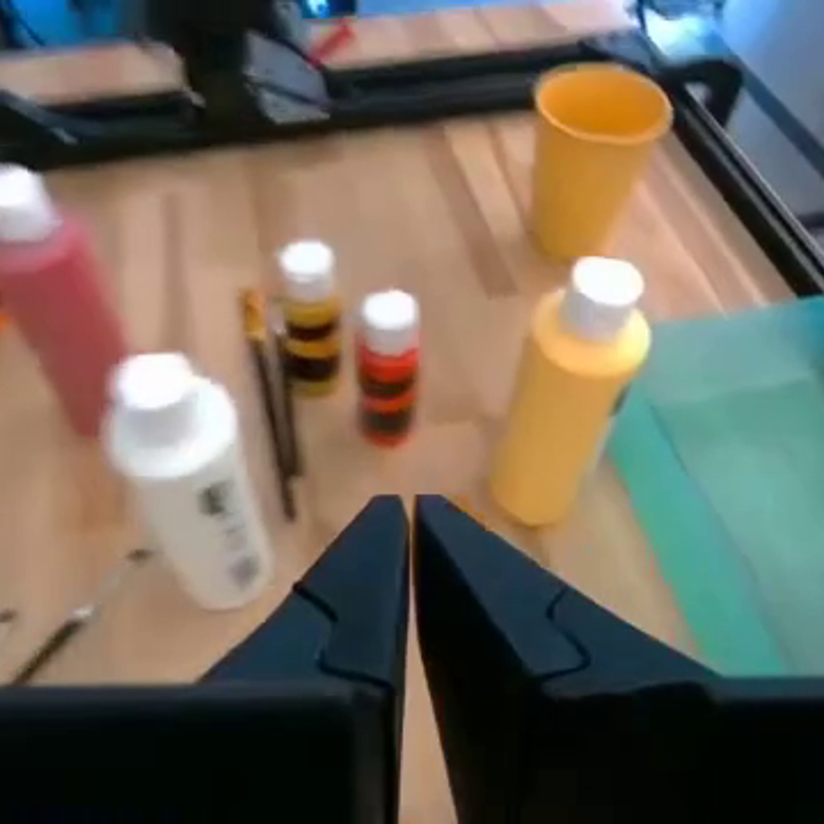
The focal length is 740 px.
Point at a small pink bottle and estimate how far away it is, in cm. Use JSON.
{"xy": [33, 255], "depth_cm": 33.5}
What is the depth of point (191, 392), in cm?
26.2
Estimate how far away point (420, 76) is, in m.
0.63
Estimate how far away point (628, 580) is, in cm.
38.2
